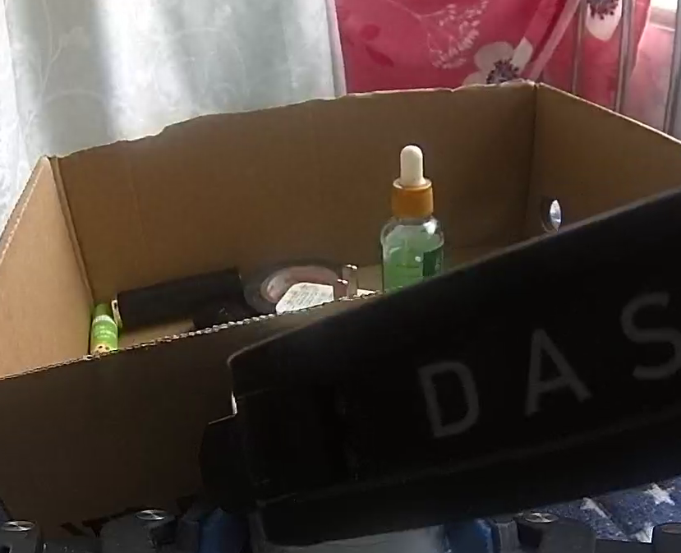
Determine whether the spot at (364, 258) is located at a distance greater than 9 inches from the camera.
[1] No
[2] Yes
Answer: [2] Yes
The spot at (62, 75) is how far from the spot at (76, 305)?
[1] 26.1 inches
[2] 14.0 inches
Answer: [1] 26.1 inches
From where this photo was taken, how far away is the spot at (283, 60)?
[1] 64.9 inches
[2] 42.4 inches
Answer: [2] 42.4 inches
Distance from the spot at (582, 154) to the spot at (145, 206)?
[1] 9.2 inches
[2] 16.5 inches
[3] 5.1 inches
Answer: [1] 9.2 inches
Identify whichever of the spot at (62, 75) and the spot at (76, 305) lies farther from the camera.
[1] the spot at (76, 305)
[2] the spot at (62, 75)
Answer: [2] the spot at (62, 75)
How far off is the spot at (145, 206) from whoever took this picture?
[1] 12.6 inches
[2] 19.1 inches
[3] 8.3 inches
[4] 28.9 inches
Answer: [1] 12.6 inches
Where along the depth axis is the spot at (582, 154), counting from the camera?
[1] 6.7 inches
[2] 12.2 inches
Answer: [2] 12.2 inches
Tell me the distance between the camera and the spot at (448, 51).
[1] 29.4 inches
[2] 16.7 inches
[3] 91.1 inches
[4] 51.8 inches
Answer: [4] 51.8 inches
